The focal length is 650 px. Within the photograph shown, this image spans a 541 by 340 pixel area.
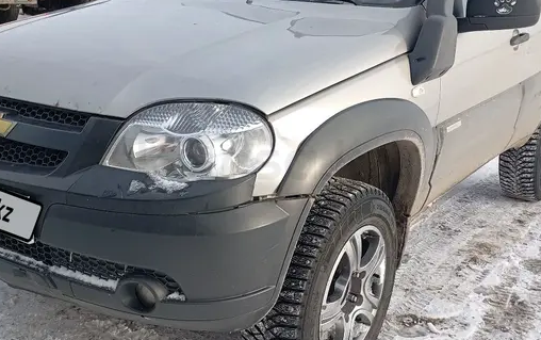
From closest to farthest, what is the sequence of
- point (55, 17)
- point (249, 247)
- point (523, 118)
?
point (249, 247) < point (55, 17) < point (523, 118)

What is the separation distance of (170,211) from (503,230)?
107 inches

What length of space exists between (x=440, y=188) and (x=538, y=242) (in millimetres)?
1157

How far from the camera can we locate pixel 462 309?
2903mm

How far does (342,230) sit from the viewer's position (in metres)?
2.07

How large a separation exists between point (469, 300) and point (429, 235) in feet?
2.62

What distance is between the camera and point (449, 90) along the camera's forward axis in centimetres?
265

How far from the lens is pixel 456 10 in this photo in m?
2.65

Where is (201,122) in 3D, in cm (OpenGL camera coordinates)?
(-19, 13, -182)

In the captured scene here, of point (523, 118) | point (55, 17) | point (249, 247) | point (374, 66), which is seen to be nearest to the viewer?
point (249, 247)

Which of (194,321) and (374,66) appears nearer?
(194,321)

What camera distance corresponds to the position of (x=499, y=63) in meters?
3.07

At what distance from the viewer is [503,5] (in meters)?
2.46

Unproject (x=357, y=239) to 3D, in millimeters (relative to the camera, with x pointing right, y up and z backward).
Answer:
(295, -235, -2231)

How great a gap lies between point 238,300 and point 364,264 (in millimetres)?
656

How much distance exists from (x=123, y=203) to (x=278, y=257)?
0.46m

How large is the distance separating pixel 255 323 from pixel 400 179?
3.03 feet

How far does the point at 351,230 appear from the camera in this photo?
2.12 metres

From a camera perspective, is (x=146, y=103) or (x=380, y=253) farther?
(x=380, y=253)

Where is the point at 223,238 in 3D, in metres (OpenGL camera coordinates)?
(-0.13, -0.18, -1.73)

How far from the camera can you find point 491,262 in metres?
3.42

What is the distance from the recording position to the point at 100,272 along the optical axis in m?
1.87

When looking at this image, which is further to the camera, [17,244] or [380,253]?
[380,253]
